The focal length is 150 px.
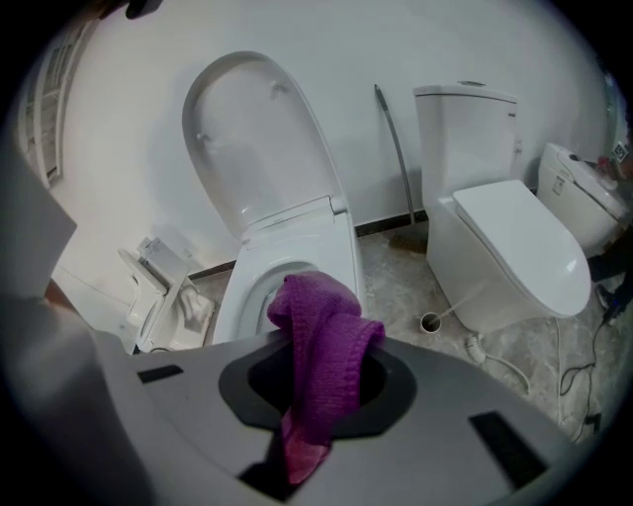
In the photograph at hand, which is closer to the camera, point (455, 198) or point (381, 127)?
point (455, 198)

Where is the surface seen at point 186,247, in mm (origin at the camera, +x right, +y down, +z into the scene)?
(-1307, -48, 1196)

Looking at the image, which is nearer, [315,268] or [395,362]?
[395,362]

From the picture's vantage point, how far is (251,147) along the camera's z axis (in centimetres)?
35.8

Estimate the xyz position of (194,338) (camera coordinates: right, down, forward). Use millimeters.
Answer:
(-942, 651, 845)

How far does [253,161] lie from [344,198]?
29.0 cm

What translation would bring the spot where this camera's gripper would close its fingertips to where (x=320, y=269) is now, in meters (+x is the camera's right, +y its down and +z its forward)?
(0.011, -0.014, 0.234)

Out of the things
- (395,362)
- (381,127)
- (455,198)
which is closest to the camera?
(395,362)

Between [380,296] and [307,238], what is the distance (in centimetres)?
50.9

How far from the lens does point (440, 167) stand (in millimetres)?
338

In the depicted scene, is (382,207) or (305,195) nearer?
(305,195)

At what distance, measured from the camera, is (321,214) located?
43.9 centimetres

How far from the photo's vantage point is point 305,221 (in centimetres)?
45.5

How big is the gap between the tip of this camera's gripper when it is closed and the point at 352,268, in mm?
203

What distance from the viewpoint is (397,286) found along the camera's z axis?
697 millimetres

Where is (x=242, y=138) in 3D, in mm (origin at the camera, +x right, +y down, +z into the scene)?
(-217, -323, 340)

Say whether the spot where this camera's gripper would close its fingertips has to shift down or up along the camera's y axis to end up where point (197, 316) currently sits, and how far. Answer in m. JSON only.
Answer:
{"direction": "down", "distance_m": 0.487}

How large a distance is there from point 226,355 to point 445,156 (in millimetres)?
564

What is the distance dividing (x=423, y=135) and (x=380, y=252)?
0.637 metres

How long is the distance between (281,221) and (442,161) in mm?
521

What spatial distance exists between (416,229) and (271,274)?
2.898 ft

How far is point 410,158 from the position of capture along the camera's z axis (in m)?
0.606

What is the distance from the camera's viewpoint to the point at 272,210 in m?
0.487

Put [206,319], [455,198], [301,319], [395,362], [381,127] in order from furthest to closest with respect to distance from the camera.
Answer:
[206,319], [381,127], [455,198], [301,319], [395,362]

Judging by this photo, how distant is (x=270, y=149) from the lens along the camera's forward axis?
364 mm

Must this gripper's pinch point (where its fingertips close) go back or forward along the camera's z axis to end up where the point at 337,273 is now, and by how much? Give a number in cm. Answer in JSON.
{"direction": "forward", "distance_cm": 20.0}

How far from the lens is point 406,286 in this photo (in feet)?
2.212
